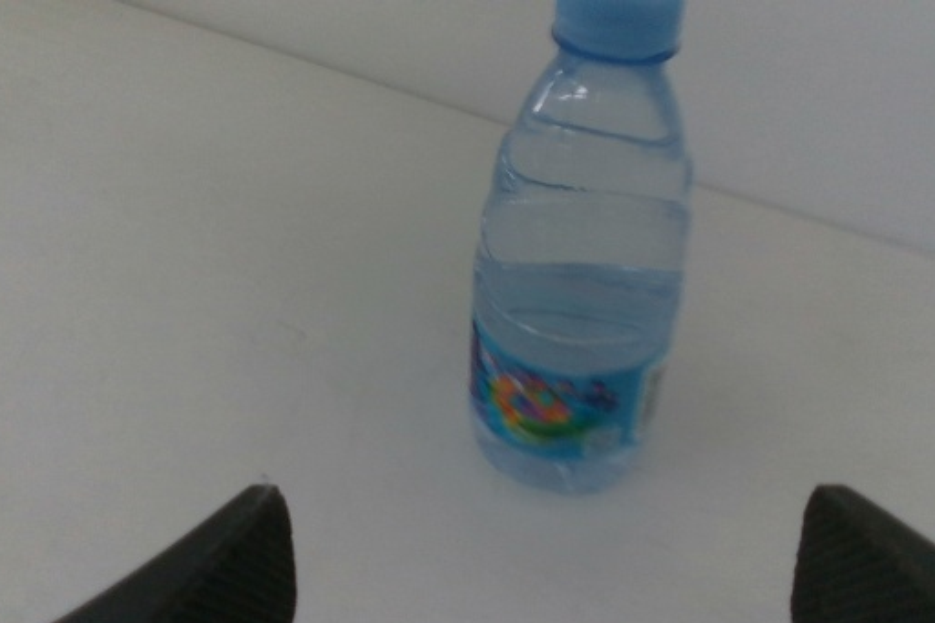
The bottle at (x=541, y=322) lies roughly 133 mm from the fingertips.
